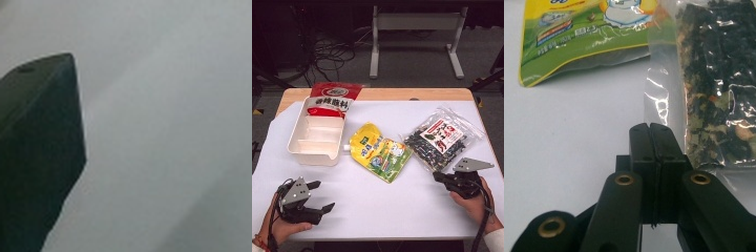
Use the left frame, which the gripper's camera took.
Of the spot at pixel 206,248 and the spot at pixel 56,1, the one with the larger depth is the spot at pixel 56,1.
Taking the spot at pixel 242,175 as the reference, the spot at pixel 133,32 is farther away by 35 millimetres.
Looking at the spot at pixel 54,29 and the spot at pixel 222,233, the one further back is the spot at pixel 54,29.
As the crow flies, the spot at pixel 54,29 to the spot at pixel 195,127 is 64 millimetres.
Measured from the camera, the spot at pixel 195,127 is 144 millimetres away.
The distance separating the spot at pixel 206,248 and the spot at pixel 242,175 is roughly 23 millimetres.
